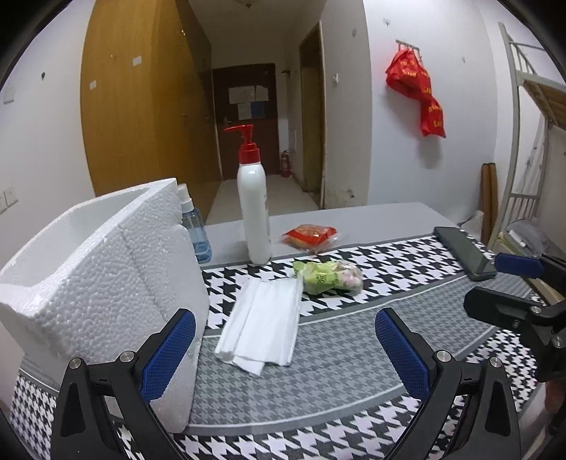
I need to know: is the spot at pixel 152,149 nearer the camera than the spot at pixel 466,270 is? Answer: no
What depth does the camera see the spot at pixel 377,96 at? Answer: Roughly 96.4 cm.
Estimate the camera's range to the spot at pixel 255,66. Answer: Maybe 265.0 cm.
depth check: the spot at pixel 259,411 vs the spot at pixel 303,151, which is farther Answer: The spot at pixel 303,151, it's more distant.
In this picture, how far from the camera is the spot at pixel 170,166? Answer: Somewhere near 126.2 cm.
